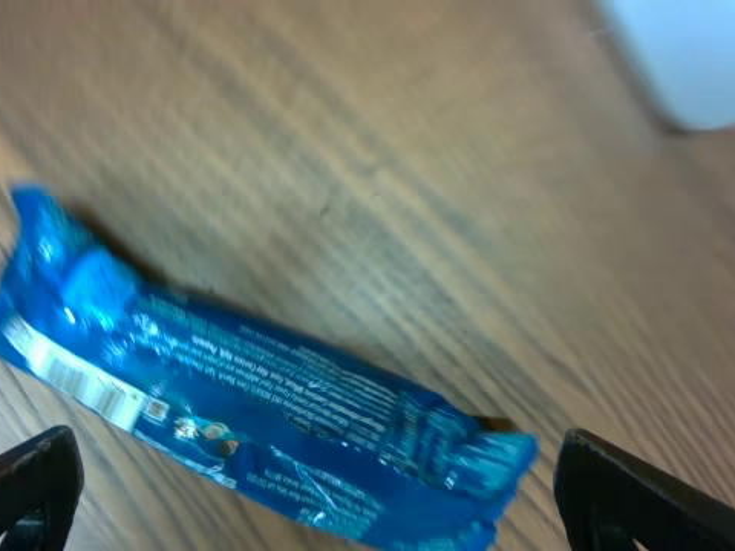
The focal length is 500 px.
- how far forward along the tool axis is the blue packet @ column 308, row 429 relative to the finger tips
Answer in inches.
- About 2.0 inches
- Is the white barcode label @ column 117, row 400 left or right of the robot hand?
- Left
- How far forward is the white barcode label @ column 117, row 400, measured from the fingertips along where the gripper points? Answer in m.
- About 0.050 metres
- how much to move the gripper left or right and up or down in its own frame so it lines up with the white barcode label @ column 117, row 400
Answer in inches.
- Left 2.4 inches; down 1.1 inches
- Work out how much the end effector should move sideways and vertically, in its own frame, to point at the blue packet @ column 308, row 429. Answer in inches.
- Left 0.1 inches; down 1.5 inches
